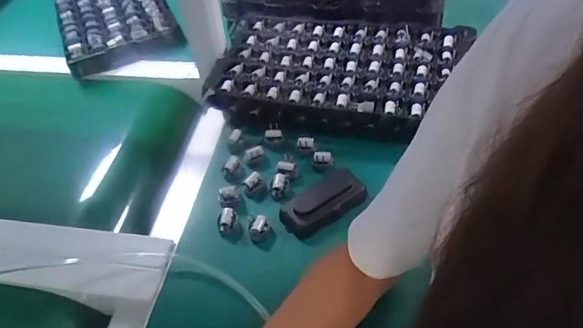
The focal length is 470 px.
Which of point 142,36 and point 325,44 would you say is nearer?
point 325,44

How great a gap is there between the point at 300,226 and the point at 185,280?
145mm

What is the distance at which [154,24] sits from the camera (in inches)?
33.30

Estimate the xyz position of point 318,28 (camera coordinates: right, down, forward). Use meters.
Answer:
(0.042, -0.213, 0.744)

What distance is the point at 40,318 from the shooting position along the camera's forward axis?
1.771 ft

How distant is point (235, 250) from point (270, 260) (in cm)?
4.4

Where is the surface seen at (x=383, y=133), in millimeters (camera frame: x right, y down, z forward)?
(125, -41, 642)

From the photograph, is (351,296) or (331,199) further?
(331,199)

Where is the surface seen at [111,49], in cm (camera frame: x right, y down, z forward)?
(-31.0, -19.7, 81.0)

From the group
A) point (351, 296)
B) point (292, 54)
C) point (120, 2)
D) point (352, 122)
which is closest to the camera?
point (351, 296)

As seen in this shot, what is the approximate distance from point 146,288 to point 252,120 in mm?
279

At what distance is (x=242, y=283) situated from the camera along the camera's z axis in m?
0.51

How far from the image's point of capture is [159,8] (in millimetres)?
870

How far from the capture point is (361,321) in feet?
1.43

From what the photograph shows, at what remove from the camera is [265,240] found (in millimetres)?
554

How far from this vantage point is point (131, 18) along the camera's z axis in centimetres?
88.4

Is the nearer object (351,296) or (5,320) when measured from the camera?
(351,296)

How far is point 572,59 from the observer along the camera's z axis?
0.759ft

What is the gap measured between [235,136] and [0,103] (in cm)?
43.6

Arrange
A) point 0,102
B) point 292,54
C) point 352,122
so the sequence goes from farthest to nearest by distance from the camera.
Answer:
1. point 0,102
2. point 292,54
3. point 352,122

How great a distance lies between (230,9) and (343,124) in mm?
336

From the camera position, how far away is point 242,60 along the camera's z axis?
709mm

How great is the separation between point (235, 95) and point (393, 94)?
0.21 meters
